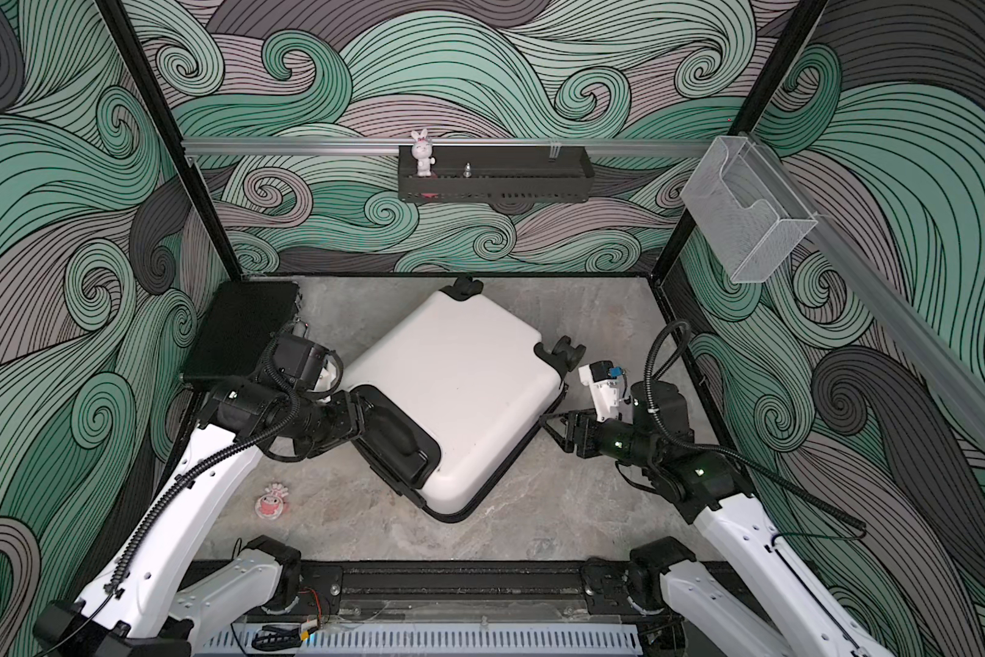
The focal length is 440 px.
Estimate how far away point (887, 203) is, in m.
0.656
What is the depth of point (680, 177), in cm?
104.6
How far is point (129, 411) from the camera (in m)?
0.840
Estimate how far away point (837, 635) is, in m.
0.413
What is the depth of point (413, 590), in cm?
76.2
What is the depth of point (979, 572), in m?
0.550
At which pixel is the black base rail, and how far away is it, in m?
(330, 588), 0.744 m
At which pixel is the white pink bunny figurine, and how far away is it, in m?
(422, 147), 0.901 m
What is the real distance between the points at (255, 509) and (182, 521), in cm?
44.2
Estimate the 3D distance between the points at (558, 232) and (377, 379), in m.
0.673
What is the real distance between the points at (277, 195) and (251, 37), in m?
0.353
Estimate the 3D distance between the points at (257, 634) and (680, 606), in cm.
64.9
